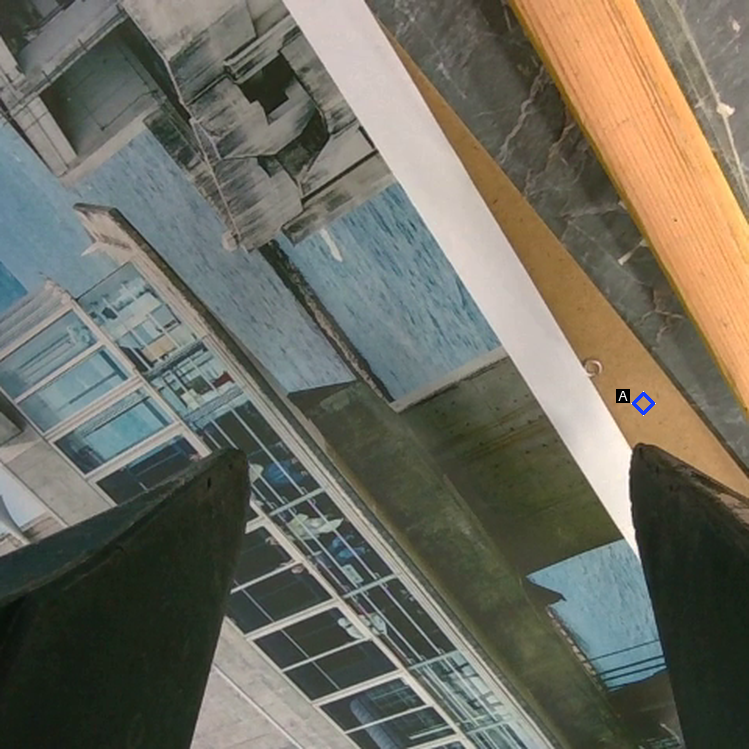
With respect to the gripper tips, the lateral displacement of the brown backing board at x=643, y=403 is 2.0 inches to the right.
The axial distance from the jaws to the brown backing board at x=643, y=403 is 0.8 inches.
